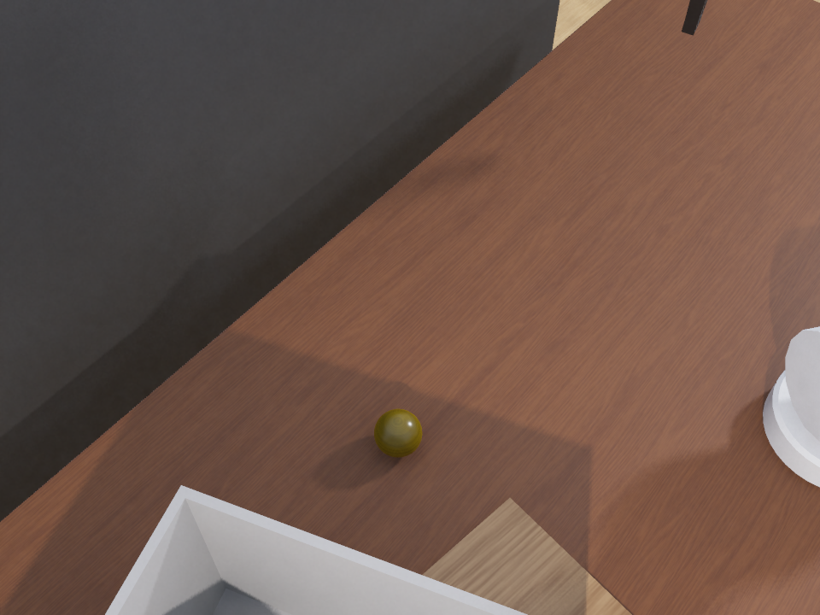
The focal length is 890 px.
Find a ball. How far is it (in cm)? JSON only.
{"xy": [398, 433], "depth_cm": 76.8}
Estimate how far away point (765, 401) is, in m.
0.826
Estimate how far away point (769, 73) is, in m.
1.129
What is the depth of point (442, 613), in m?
0.575
